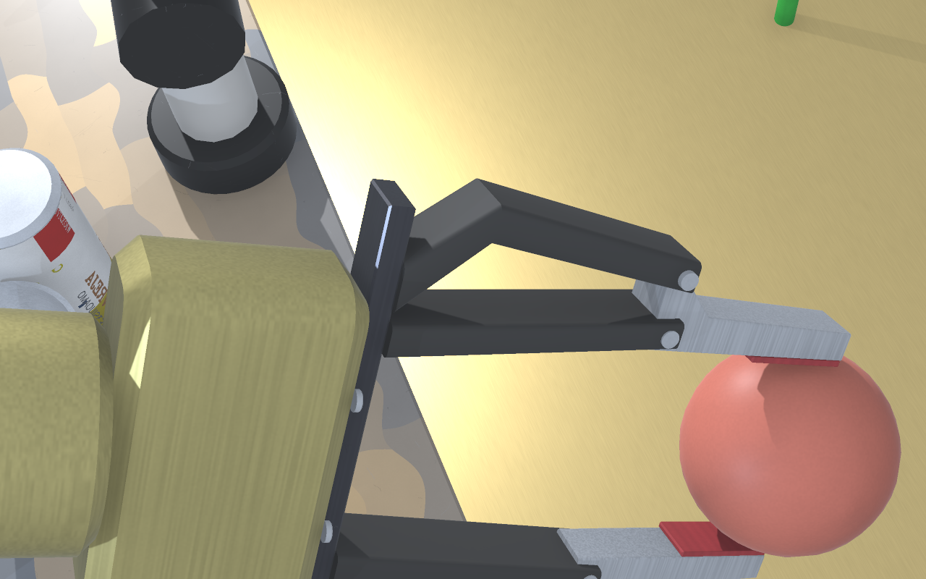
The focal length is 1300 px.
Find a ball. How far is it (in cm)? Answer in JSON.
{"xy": [789, 454], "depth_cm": 31.7}
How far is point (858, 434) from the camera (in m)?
0.319
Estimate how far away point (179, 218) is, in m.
0.841
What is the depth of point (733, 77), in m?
1.798
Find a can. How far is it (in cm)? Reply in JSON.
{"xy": [48, 234], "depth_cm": 71.1}
